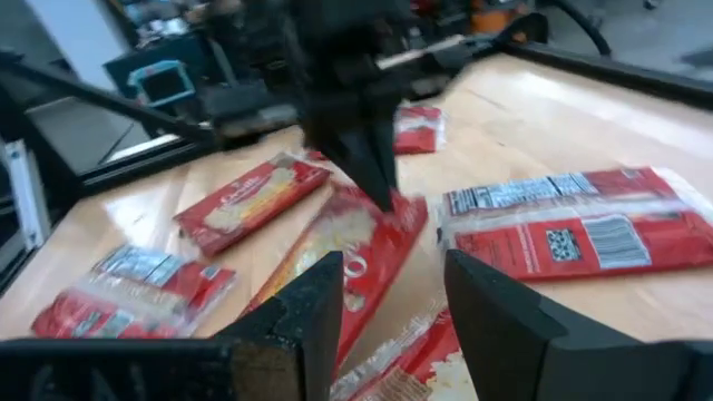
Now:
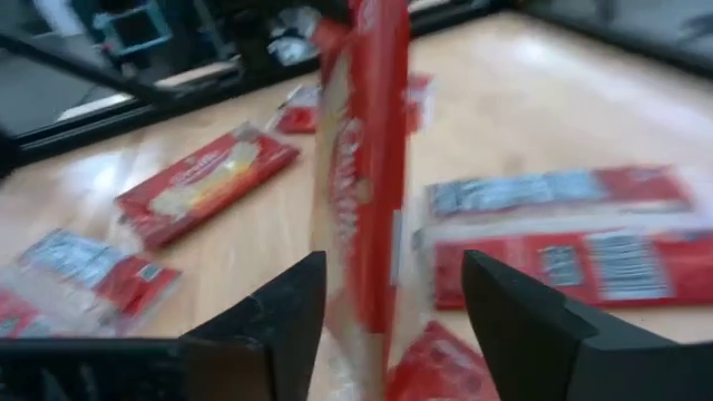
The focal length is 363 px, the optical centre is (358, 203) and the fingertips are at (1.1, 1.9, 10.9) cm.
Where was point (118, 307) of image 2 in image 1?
[186, 300]
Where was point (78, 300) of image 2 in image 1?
[151, 296]
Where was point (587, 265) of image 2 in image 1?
[582, 243]
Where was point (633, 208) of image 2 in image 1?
[620, 199]
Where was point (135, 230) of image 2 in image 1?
[193, 240]
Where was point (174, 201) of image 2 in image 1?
[225, 216]
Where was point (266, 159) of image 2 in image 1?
[303, 180]
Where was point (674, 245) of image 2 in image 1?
[654, 224]
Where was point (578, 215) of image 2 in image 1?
[575, 206]
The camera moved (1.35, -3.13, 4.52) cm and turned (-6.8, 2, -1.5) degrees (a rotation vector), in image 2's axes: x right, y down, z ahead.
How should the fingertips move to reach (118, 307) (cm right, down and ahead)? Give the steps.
In image 1: (186, 300)
Lens distortion: small
Without the rotation = (186, 300) rotated by (6.8, -2, 1.5) degrees = (173, 252)
Disparity in x = 173 - 118 = 55 px
Pixels from centre = 173 - 358 = -185 px
Depth = (focal length * move right - pixels from centre * move ahead) / disparity = (363 * 1.35 - (-185) * 4.52) / 55 = (490.05 - (-836.2)) / 55 = 1326.25 / 55 = 24.1 cm
Right of the camera ≈ -16.1 cm
Down from the camera ≈ 7.1 cm
Offset = (right, down, depth) - fingertips = (-16.1, 7.1, 24.1) - (1.1, 1.9, 10.9) = (-17.2, 5.2, 13.2) cm
Would closing now pinch that exact spot? no
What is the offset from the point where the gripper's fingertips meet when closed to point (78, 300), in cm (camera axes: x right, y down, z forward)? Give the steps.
In image 1: (151, 296)
Lens distortion: small
Without the rotation = (151, 296) rotated by (6.8, -2, 1.5) degrees = (137, 247)
Disparity in x = 137 - 78 = 59 px
Pixels from centre = 137 - 358 = -221 px
Depth = (focal length * move right - pixels from centre * move ahead) / disparity = (363 * 1.35 - (-221) * 4.52) / 59 = (490.05 - (-998.92)) / 59 = 1488.97 / 59 = 25.2 cm
Right of the camera ≈ -19.6 cm
Down from the camera ≈ 6.9 cm
Offset = (right, down, depth) - fingertips = (-19.6, 6.9, 25.2) - (1.1, 1.9, 10.9) = (-20.7, 5.0, 14.3) cm
Would closing now pinch that exact spot? no
